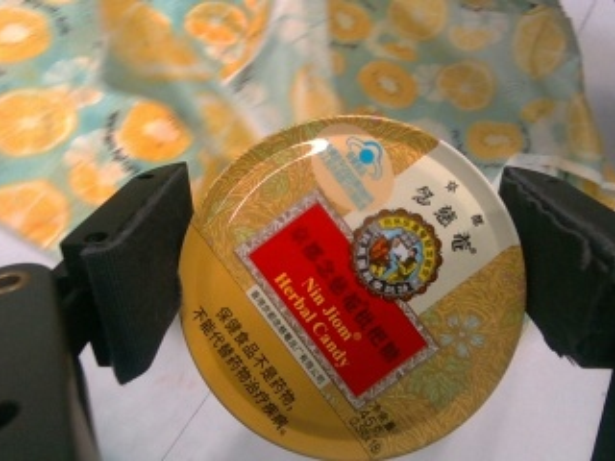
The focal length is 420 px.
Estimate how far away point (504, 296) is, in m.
0.075
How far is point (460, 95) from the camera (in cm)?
33.6
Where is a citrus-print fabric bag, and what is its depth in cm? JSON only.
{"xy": [73, 91], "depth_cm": 27.2}
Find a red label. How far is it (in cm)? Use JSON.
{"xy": [362, 331], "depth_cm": 7.5}
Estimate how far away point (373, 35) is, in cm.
34.9
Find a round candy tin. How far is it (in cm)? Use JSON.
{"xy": [352, 264], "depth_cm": 7.5}
